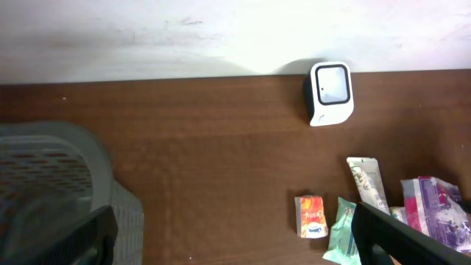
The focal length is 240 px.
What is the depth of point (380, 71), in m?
0.627
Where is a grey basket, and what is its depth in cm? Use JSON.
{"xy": [57, 183], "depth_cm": 38.5}
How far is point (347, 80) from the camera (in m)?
0.516
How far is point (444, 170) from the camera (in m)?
0.541
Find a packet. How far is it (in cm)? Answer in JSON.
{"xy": [363, 165], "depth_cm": 51.1}
